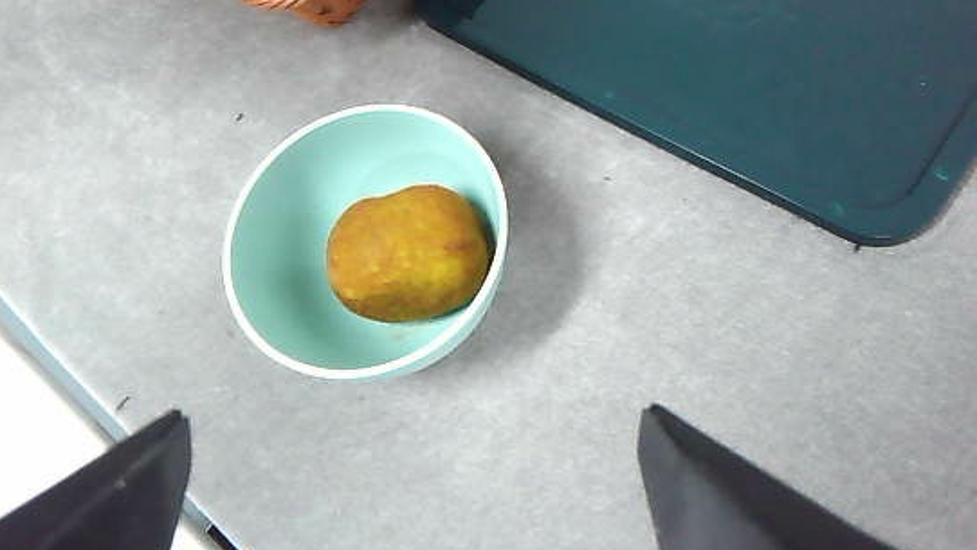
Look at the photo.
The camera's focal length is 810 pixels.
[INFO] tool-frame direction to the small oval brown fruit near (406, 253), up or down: down
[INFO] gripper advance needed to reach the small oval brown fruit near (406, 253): 7.8 inches
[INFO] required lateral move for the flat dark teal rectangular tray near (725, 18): right
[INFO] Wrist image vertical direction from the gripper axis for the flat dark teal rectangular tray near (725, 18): up
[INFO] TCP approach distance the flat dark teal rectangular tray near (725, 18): 11.3 inches
